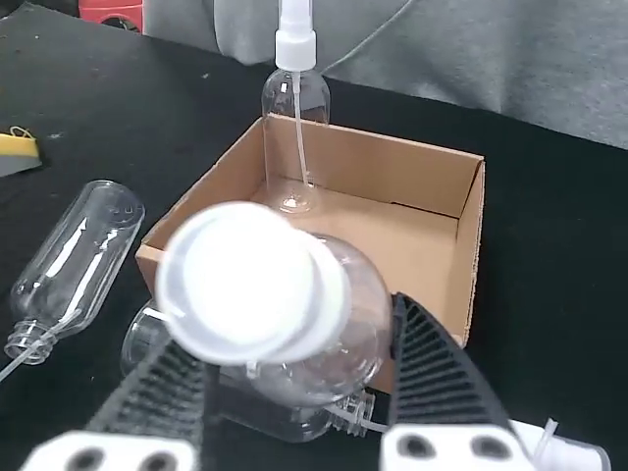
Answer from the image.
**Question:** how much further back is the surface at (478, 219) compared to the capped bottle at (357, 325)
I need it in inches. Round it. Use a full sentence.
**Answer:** Relative to the capped bottle at (357, 325), the surface at (478, 219) is further back by 5 inches.

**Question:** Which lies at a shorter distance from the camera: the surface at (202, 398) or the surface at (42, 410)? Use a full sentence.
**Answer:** Of the surface at (202, 398) and the surface at (42, 410), the shallower in depth is the surface at (202, 398).

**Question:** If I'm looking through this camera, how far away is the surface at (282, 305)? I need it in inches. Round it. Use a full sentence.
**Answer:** From the lens, the surface at (282, 305) is about 3 inches away.

